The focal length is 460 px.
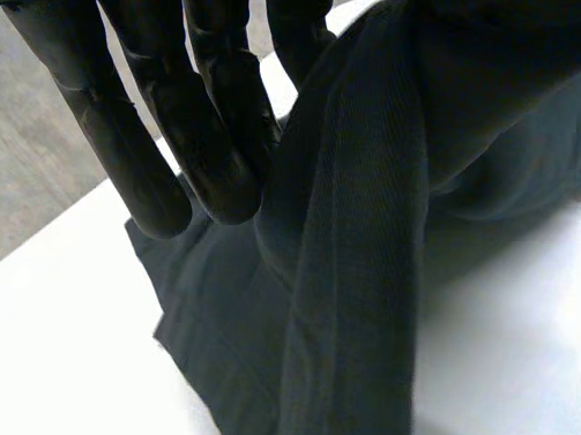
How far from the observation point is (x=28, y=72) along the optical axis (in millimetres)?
597

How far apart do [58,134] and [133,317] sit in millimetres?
342

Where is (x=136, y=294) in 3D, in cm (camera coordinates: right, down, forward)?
(-15.7, 7.9, 45.7)

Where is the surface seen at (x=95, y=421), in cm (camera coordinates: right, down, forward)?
(-15.6, 16.4, 35.4)

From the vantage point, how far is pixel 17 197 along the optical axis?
0.610m

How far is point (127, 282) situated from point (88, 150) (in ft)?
0.919

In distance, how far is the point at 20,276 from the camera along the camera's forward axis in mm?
551

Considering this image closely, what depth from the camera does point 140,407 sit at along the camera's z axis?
0.352 metres

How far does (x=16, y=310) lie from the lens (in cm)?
49.5

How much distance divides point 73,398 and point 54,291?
0.164 metres

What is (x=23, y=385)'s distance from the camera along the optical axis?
0.403m

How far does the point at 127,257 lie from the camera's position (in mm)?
510

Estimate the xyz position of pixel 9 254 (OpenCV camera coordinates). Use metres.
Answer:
(-0.386, 0.051, 0.610)

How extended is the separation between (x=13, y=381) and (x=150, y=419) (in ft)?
0.547

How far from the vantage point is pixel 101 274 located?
0.499 m

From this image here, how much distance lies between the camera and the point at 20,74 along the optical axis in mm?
592
